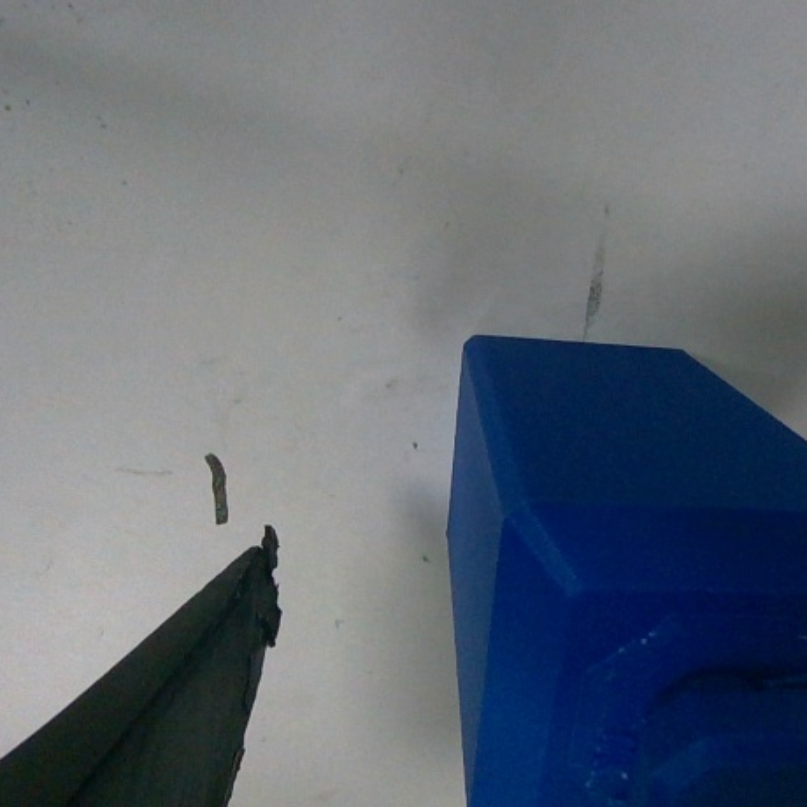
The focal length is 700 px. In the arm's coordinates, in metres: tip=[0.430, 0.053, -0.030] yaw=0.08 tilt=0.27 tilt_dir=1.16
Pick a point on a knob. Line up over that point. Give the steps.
Knob: at (758, 757)
Where the gripper would land: (530, 551)
Gap right in the picture ≈ 0.012 m
Gap up in the picture ≈ 0.001 m
Picture right, in the arm's axes = (cos(yaw), sin(yaw)) = (cos(0.08), sin(0.08)) = (0.997, 0.080)
Picture up, in the arm's axes = (-sin(yaw), cos(yaw)) = (-0.080, 0.997)
Move = gap right × picture right + gap up × picture up = 0.012 × (0.997, 0.080) + 0.001 × (-0.080, 0.997) = (0.012, 0.002) m
Goal = tip + move = (0.430, 0.053) + (0.012, 0.002) = (0.442, 0.055) m
Length of the move = √(0.012² + 0.002²) = 0.012 m
Already lined up (within 0.02 m)? 0.012 < 0.02, so yes
